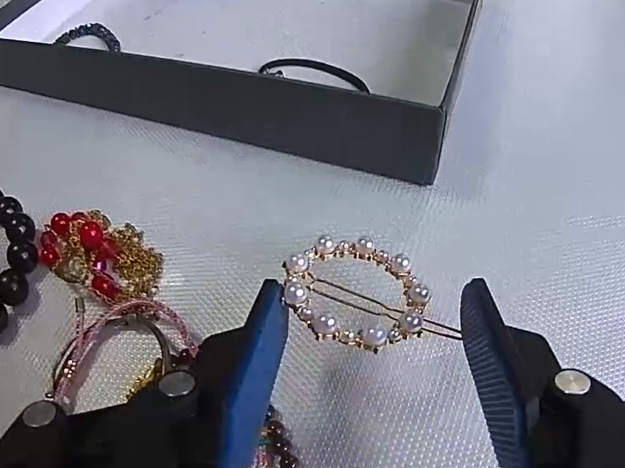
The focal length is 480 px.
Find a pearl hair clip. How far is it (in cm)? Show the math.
Position in the image: (408, 318)
Edge pixels: (369, 351), (375, 243)
Size in pixels = √((375 - 369)² + (351 - 243)²) = 108 px
True size ≈ 3.1 cm
Distance from the camera = focal length · true size / size in pixels = 480 · 3.1 / 108 = 13.8 cm
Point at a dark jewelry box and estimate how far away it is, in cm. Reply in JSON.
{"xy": [202, 4], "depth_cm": 29.3}
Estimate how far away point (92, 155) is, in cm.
20.2
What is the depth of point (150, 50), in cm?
25.5
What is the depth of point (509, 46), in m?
0.267
